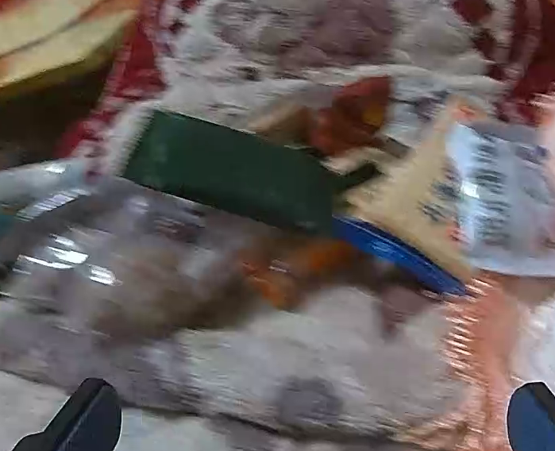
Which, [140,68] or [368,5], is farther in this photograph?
[140,68]

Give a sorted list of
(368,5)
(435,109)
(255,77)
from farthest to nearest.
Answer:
(255,77) > (368,5) > (435,109)

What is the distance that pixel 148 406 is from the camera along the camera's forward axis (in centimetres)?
18.4

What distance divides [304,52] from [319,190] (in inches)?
9.48

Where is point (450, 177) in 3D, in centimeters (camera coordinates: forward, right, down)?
(22.0, 8.1, -2.3)

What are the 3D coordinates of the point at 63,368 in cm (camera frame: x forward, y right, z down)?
(19.7, -9.7, 6.2)

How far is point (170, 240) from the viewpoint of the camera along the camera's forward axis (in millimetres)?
212

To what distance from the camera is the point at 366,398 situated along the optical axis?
0.531ft

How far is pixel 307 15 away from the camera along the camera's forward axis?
1.335 ft

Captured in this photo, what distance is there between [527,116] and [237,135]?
0.225 meters

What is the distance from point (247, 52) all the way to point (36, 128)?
1.273 ft

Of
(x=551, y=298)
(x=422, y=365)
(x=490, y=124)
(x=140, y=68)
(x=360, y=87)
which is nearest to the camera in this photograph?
(x=422, y=365)

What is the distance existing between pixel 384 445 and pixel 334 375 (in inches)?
1.27

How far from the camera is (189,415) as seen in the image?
18.2 centimetres

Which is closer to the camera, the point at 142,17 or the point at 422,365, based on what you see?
the point at 422,365

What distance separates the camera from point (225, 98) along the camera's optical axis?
364 millimetres

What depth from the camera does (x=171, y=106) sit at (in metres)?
0.387

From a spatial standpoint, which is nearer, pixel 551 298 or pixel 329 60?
pixel 551 298

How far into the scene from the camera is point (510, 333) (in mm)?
173

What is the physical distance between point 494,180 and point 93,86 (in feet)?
1.718

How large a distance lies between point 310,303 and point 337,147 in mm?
100

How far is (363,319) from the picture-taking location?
20.5cm

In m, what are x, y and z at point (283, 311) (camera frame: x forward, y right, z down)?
(0.214, 0.003, 0.038)
